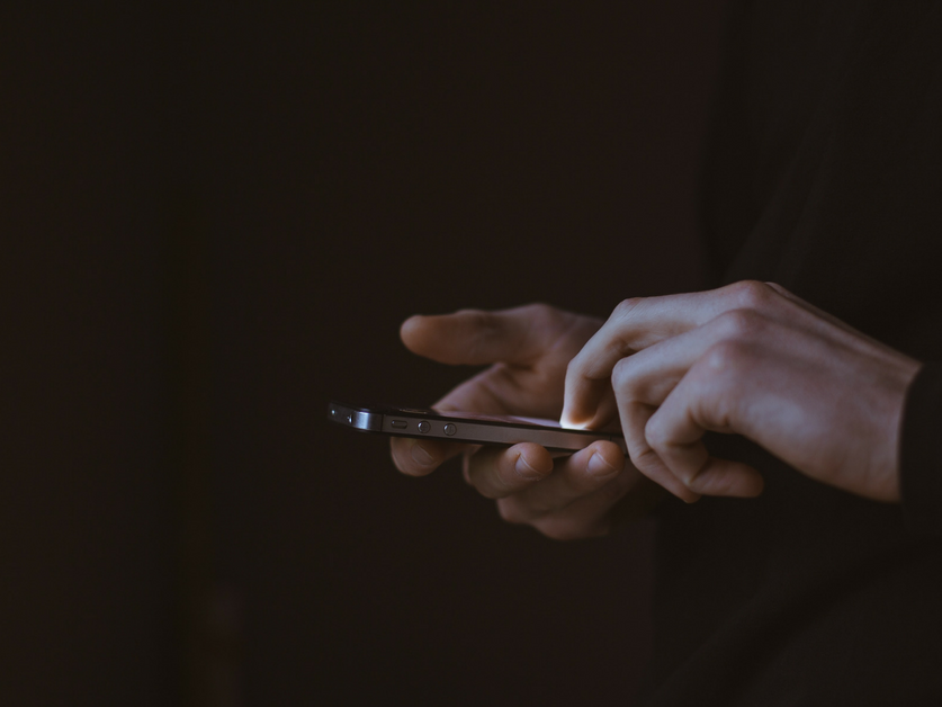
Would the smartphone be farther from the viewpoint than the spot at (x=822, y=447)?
Yes

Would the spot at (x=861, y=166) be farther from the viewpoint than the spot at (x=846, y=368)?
Yes

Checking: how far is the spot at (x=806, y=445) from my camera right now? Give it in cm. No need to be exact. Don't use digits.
Twenty-four centimetres

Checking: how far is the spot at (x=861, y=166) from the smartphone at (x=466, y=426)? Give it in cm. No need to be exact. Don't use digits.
Seventeen centimetres

